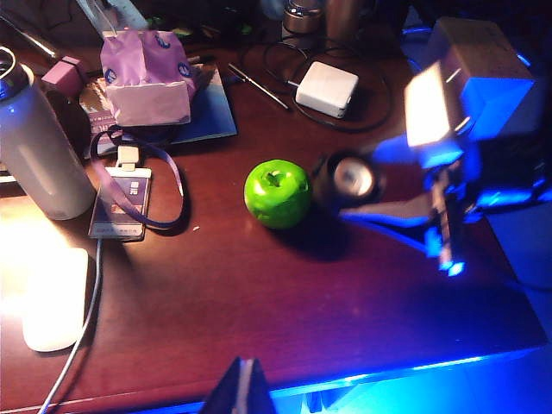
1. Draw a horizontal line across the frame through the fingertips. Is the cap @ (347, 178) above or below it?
Above.
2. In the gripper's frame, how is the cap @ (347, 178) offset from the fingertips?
Right 6.4 cm, down 6.8 cm and forward 25.8 cm.
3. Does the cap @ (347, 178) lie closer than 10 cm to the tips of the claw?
No.
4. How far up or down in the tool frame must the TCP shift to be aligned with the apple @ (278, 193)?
Down 11.8 cm.
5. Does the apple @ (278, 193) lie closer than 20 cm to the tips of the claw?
No.
